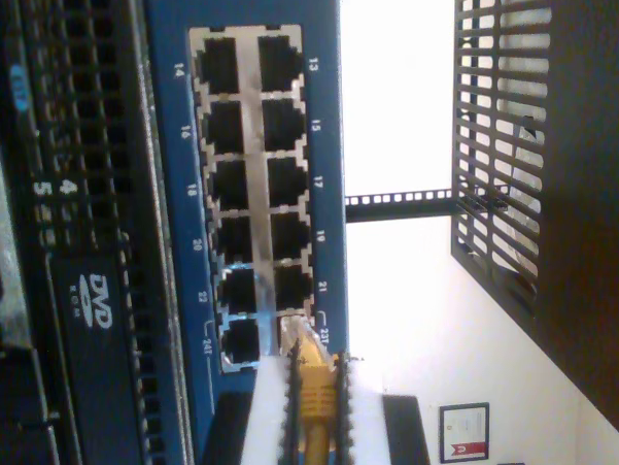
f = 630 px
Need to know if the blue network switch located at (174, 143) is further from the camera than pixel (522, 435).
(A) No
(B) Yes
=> (A) No
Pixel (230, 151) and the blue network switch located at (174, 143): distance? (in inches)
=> 0.5 inches.
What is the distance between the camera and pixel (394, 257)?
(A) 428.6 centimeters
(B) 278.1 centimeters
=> (B) 278.1 centimeters
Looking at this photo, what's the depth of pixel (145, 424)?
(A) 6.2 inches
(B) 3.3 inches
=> (A) 6.2 inches
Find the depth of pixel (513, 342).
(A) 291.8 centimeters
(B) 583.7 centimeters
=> (A) 291.8 centimeters
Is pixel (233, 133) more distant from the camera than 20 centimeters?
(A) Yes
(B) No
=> (B) No
